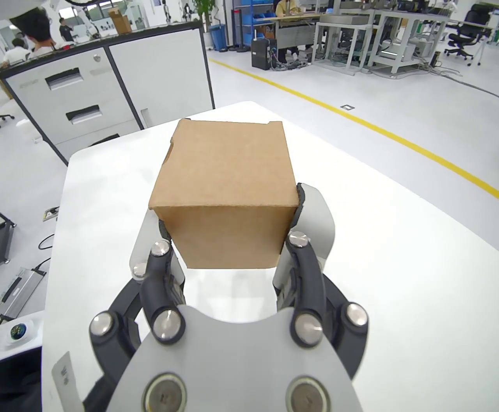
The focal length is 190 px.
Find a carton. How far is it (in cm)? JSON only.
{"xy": [224, 195], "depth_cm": 9.8}
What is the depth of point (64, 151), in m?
0.76
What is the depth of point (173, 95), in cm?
81.5
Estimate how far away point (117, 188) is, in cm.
39.9
